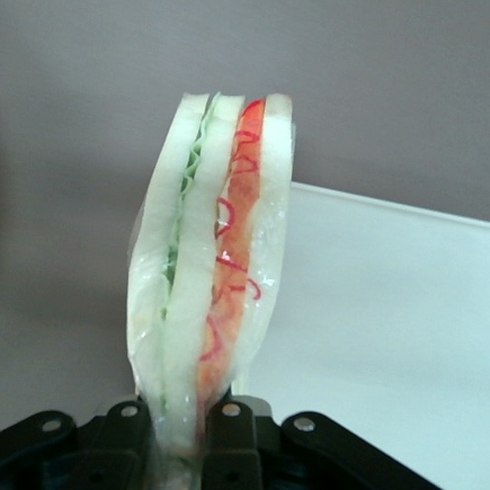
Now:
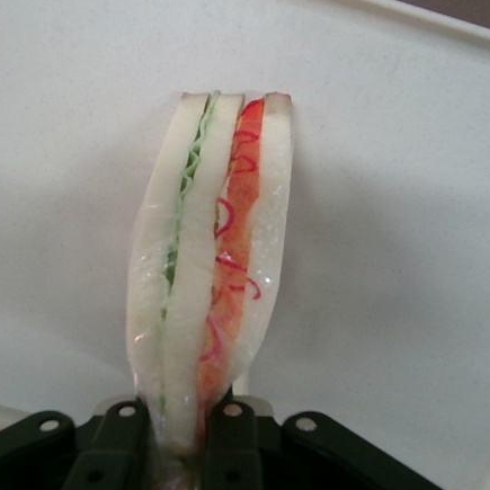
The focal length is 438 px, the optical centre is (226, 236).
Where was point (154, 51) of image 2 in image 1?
[370, 256]
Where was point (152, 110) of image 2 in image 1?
[366, 289]
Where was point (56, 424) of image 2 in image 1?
on the gripper
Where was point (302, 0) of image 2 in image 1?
[460, 224]
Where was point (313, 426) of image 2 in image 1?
on the gripper
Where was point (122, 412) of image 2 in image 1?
on the gripper
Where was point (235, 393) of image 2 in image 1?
on the gripper
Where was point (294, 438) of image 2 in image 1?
on the gripper
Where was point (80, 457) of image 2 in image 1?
on the gripper
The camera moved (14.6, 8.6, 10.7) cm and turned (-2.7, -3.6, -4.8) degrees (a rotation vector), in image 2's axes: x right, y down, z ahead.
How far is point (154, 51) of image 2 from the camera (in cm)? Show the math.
Same point in image 1: (370, 256)
Lens distortion: small
With the camera's turn undone = (370, 256) rotated by (2.7, 3.6, 4.8) degrees = (399, 249)
Parallax in x = 399 - 154 = 245 px
Pixels from centre = 399 - 226 = 173 px
Depth = (focal length * move right - pixels from centre * move ahead) / parallax = (438 * 14.6 - 173 * 10.7) / 245 = (6394.8 - 1851.1) / 245 = 4543.7 / 245 = 18.5 cm
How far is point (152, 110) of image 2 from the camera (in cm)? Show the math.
Same point in image 1: (366, 289)
Lens distortion: small
With the camera's turn undone = (366, 289) rotated by (2.7, 3.6, 4.8) degrees = (392, 282)
Parallax in x = 392 - 152 = 240 px
Pixels from centre = 392 - 226 = 166 px
Depth = (focal length * move right - pixels from centre * move ahead) / parallax = (438 * 14.6 - 166 * 10.7) / 240 = (6394.8 - 1776.2) / 240 = 4618.6 / 240 = 19.2 cm
